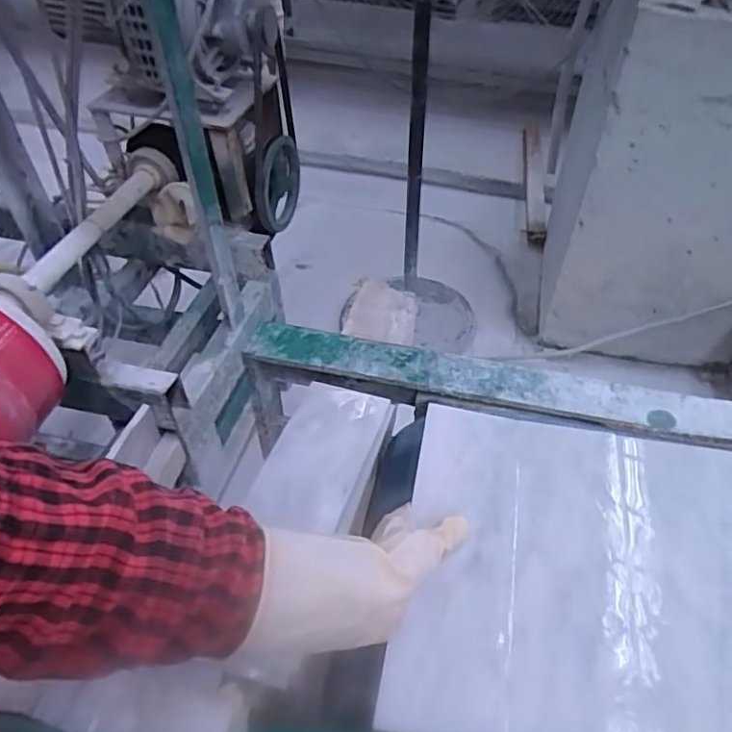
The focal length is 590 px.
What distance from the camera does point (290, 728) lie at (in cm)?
47.4

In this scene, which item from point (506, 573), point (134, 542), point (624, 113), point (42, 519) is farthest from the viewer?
point (624, 113)

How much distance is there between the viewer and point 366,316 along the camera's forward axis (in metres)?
0.907

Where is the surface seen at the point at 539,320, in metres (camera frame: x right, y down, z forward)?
(0.519, -0.138, 1.689)

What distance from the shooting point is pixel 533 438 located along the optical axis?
0.605m

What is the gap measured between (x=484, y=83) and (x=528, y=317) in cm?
135.5

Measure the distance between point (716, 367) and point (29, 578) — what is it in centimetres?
172.2

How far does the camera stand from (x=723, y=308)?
1.418m

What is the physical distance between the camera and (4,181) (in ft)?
3.768

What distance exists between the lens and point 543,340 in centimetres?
167.2

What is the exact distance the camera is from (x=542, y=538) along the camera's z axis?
53.7cm

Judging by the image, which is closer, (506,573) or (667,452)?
(506,573)

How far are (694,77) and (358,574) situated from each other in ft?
3.806

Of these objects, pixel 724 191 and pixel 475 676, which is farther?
pixel 724 191

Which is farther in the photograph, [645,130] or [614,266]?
[614,266]

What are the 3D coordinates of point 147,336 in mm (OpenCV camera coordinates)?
(-559, -83, 1592)

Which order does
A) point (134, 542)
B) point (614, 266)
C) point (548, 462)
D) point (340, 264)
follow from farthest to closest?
point (340, 264) → point (614, 266) → point (548, 462) → point (134, 542)

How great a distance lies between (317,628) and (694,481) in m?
0.403

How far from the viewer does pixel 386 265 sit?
6.812ft

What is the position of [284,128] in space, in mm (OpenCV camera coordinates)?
(-182, -549, 1352)

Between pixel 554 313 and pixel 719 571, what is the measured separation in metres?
1.191

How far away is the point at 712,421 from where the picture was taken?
654 mm

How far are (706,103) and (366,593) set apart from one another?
1.191 m
